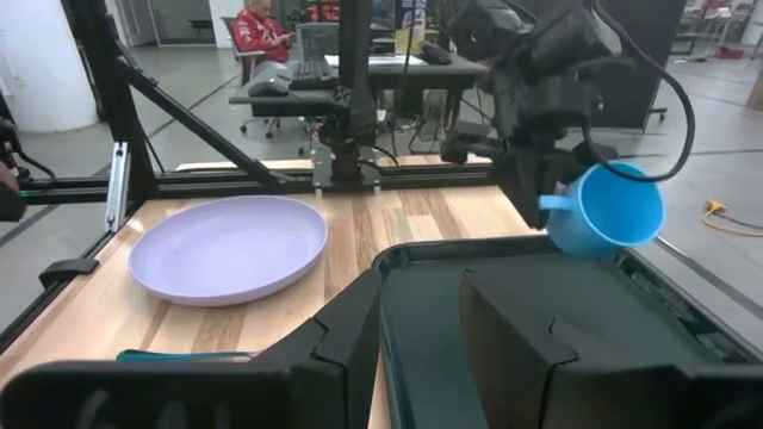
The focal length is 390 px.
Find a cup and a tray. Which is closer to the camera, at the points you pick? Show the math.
Cup: at (608, 212), depth: about 40.1 cm
Tray: at (610, 296), depth: about 46.8 cm
Compare the depths: 40.1 < 46.8
Closer to the camera: cup
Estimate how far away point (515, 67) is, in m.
0.432
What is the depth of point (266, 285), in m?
0.440
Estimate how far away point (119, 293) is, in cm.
46.3
